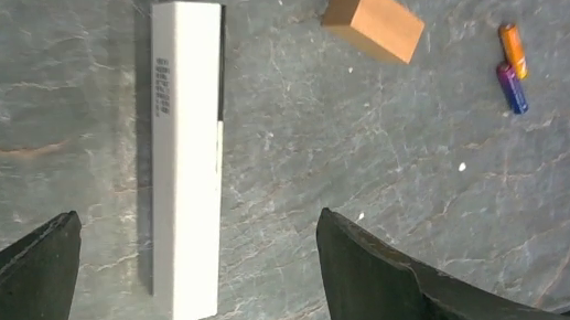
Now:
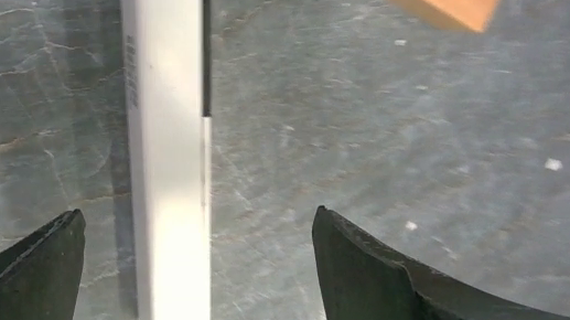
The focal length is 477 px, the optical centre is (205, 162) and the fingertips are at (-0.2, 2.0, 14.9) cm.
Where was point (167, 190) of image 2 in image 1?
[188, 184]
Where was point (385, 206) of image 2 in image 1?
[342, 200]
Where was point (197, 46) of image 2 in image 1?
[217, 70]
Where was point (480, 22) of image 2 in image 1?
[408, 56]
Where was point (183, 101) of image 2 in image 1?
[205, 113]
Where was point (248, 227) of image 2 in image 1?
[239, 216]
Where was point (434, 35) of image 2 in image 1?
[373, 65]
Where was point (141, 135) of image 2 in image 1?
[172, 139]
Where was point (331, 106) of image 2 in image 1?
[301, 118]
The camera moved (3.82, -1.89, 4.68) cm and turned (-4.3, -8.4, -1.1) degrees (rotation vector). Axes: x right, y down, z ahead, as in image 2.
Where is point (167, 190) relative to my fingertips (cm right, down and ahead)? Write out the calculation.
In image 1: (188, 184)
Lens distortion: small
Corrected for the turn = (188, 184) rotated by (4.3, 8.4, 1.1) degrees = (258, 148)
Shift in x = 258 − 167 = 91 px
Pixels from centre = 258 − 205 = 53 px
Depth = (focal length × move right − pixels from centre × move ahead) / shift = (477 × 3.82 − 53 × 4.68) / 91 = (1822.14 − 248.04) / 91 = 1574.1 / 91 = 17.3 cm
Right of the camera = (x − centre x) × depth / focal length = (167 − 205) × 17.3 / 477 = -1.4 cm
Down from the camera = (y − centre y) × depth / focal length = (190 − 162) × 17.3 / 477 = 1.0 cm
Offset = (right, down, depth) − fingertips = (-1.4, 1.0, 17.3) − (-0.2, 2.0, 14.9) = (-1.2, -1.0, 2.4) cm
If I closed now, would that point be between the fingertips? no
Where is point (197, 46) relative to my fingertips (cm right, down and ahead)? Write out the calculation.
In image 1: (217, 70)
Lens distortion: small
Corrected for the turn = (217, 70) rotated by (4.3, 8.4, 1.1) degrees = (291, 31)
Shift in x = 291 − 197 = 94 px
Pixels from centre = 291 − 205 = 86 px
Depth = (focal length × move right − pixels from centre × move ahead) / shift = (477 × 3.82 − 86 × 4.68) / 94 = (1822.14 − 402.48) / 94 = 1419.66 / 94 = 15.1 cm
Right of the camera = (x − centre x) × depth / focal length = (197 − 205) × 15.1 / 477 = -0.3 cm
Down from the camera = (y − centre y) × depth / focal length = (46 − 162) × 15.1 / 477 = -3.7 cm
Offset = (right, down, depth) − fingertips = (-0.3, -3.7, 15.1) − (-0.2, 2.0, 14.9) = (-0.1, -5.7, 0.2) cm
If I closed now, would that point be between the fingertips? no
